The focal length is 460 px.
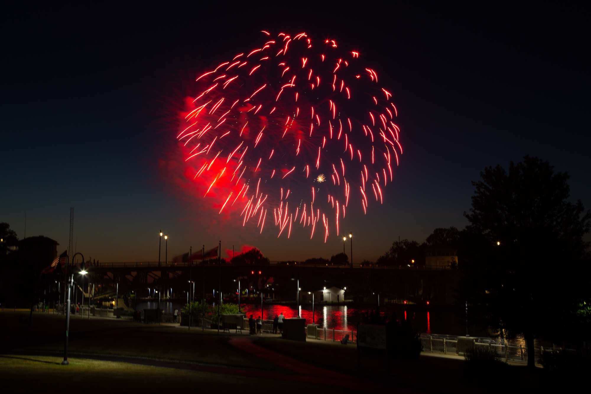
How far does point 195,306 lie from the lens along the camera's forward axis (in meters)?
43.8

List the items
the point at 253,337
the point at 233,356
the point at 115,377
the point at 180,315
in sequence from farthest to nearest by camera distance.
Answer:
the point at 180,315, the point at 253,337, the point at 233,356, the point at 115,377

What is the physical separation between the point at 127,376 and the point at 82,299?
6142 cm

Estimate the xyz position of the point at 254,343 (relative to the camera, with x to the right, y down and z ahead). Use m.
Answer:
(-2.31, 8.27, 25.69)

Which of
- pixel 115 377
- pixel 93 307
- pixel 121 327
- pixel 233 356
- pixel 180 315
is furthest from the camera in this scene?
pixel 93 307

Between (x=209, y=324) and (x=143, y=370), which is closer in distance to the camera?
(x=143, y=370)

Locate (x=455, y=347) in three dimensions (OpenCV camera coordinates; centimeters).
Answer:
(934, 876, 2658)

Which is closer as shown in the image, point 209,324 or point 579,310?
point 579,310

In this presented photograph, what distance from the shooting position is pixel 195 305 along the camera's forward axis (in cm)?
4384

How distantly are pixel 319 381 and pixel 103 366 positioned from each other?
26.6 ft

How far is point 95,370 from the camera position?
15.8m

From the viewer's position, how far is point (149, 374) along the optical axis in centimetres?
1519

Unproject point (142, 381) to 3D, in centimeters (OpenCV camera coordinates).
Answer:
(-469, 564, 1395)

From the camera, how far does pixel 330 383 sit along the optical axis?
48.4 feet

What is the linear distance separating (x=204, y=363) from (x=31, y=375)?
622cm

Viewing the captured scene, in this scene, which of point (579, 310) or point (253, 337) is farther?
point (253, 337)

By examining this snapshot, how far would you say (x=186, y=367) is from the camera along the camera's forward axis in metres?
17.3

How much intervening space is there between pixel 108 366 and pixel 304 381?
742 centimetres

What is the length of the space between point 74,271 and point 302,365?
140ft

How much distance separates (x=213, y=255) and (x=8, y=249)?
29.1m

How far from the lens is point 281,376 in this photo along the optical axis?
52.0 ft

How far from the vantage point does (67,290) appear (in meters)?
21.0

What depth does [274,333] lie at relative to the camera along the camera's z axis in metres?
34.5
